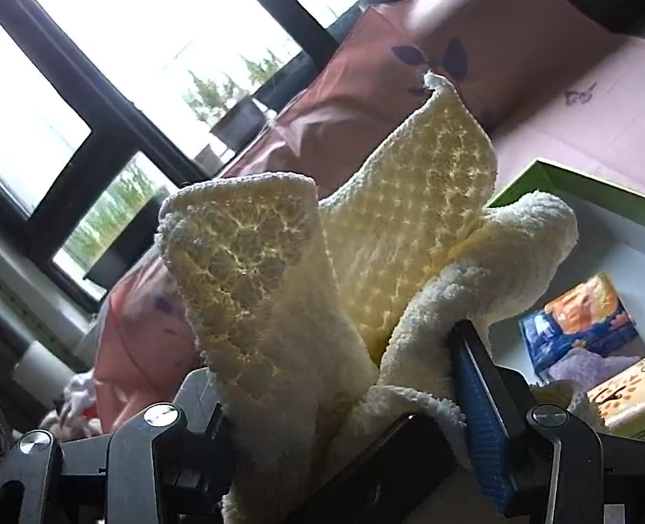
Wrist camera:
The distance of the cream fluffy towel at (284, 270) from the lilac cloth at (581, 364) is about 20.6 cm.
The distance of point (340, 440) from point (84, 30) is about 145.2 cm.
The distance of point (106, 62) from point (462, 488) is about 144.5 cm.
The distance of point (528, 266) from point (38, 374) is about 141.6 cm.
